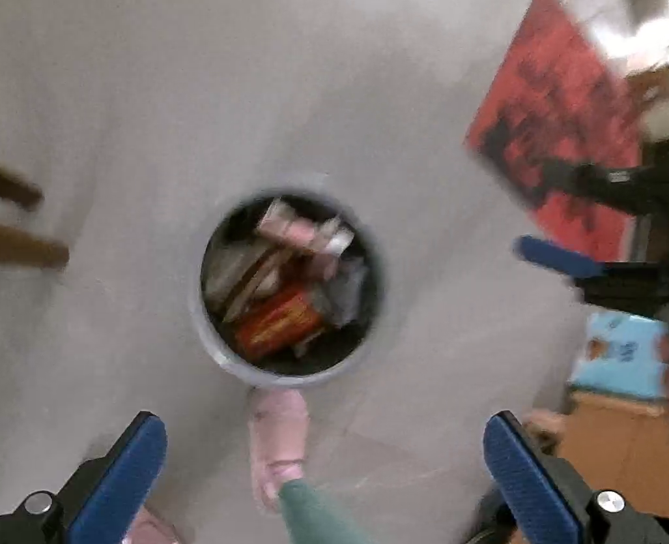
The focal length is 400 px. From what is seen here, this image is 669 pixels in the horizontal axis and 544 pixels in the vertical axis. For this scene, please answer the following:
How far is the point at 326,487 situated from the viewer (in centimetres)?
69.6

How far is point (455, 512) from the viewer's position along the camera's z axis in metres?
0.81

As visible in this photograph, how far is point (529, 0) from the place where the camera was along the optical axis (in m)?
1.11

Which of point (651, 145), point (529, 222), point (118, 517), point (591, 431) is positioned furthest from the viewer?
point (651, 145)

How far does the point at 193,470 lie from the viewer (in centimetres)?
60.3

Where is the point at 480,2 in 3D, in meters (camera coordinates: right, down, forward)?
(0.452, -0.856, 0.992)

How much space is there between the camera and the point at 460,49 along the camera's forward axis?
92.4cm

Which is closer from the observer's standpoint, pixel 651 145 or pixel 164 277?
pixel 164 277

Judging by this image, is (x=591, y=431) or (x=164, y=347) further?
(x=591, y=431)

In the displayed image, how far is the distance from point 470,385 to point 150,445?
852 mm

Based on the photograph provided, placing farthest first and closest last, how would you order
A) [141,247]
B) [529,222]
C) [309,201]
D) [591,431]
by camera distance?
1. [529,222]
2. [591,431]
3. [141,247]
4. [309,201]

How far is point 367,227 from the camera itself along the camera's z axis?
495 mm

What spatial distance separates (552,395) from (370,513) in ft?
1.96

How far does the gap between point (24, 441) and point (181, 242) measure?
45.1 cm

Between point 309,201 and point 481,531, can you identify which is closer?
point 309,201

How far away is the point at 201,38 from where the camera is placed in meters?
0.66

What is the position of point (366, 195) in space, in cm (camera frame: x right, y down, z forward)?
(6.2, -14.9, 77.3)

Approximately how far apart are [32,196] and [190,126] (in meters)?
0.30

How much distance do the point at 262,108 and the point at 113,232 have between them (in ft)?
1.15

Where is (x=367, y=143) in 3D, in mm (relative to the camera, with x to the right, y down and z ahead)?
(66, -261, 784)

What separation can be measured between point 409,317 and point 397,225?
184 millimetres

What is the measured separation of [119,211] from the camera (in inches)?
23.32

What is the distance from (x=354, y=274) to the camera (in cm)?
50.7
